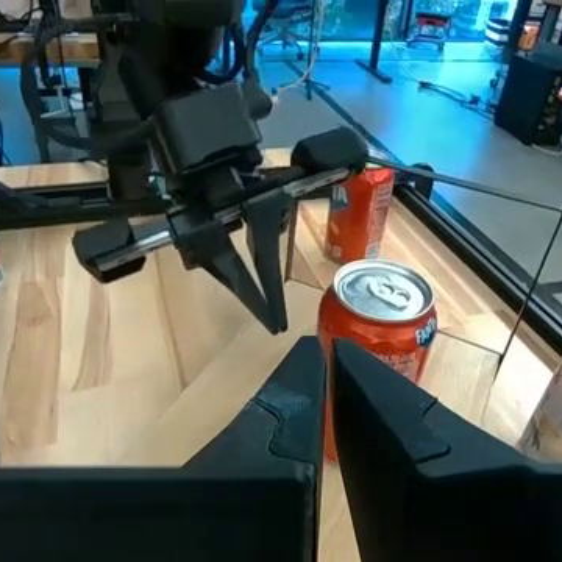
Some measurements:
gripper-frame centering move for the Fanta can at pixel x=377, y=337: right by 3.3 cm; down by 5.6 cm
